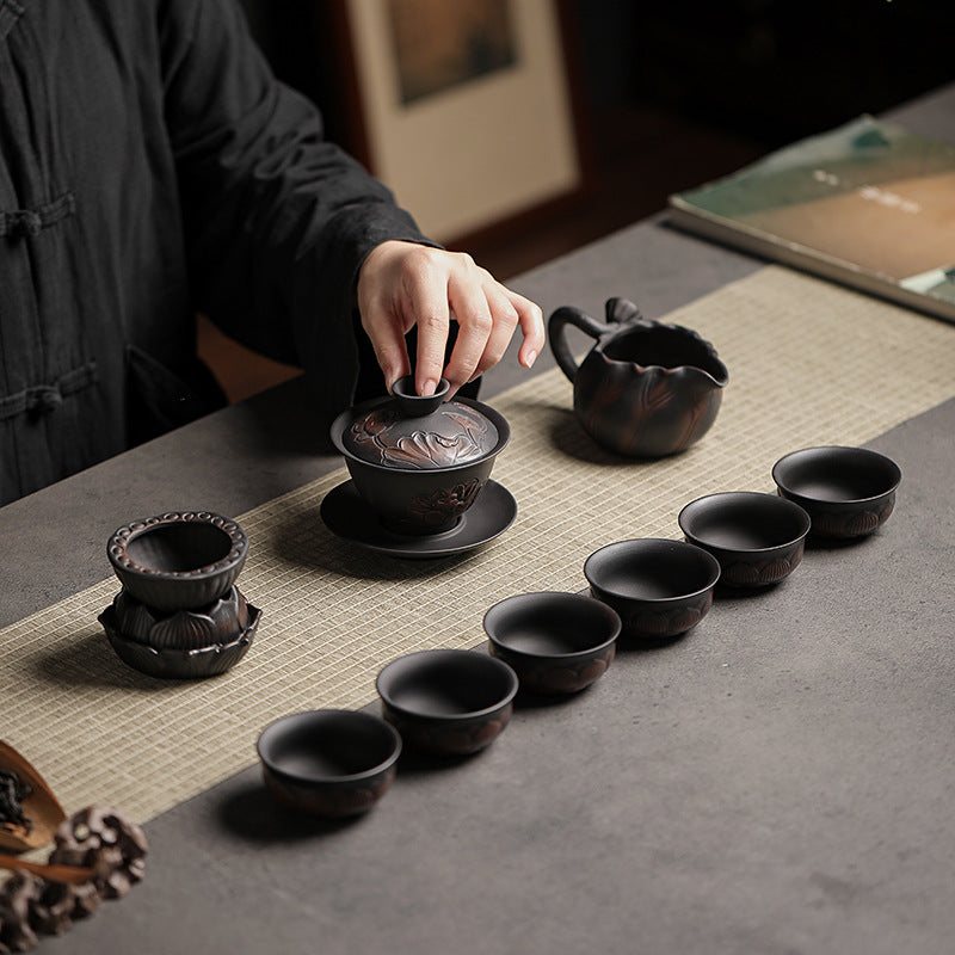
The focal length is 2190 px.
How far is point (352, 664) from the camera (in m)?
1.151
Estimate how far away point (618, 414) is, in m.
1.308
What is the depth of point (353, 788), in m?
1.035
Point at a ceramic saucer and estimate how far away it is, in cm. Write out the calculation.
Location: (424, 546)
Endpoints: (326, 524), (512, 522)
Span in the image = √((512 − 326)² + (524 − 522)²) = 186 px
Real span ≈ 10.6 cm
Distance = focal length × real span ÷ span in the image = 2190 × 10.6 ÷ 186 = 124.8 cm
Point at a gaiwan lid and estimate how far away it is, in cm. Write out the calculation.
Location: (420, 430)
Endpoints: (343, 433), (497, 430)
Span in the image = √((497 − 343)² + (433 − 430)²) = 154 px
Real span ≈ 8.5 cm
Distance = focal length × real span ÷ span in the image = 2190 × 8.5 ÷ 154 = 120.9 cm
